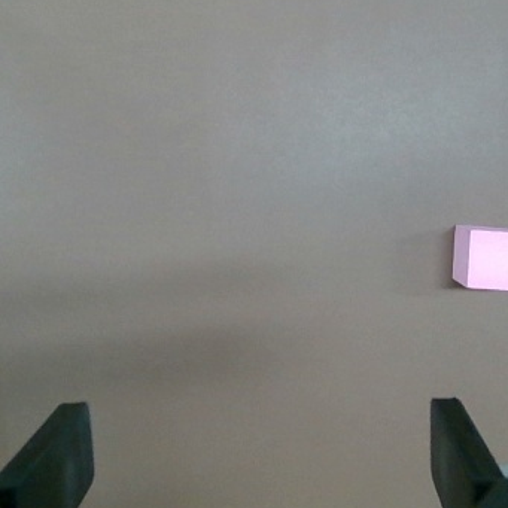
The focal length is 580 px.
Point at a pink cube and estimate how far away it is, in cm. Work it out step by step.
Location: (487, 254)
Endpoints: (487, 289), (491, 228)
Apparent size = √((491 − 487)² + (289 − 228)²) = 61 px
Real size ≈ 6.4 cm
Distance from the camera = focal length × real size / apparent size = 580 × 6.4 / 61 = 60.9 cm
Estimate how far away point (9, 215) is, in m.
0.65
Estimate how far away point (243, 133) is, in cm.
64.9
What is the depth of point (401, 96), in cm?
64.9
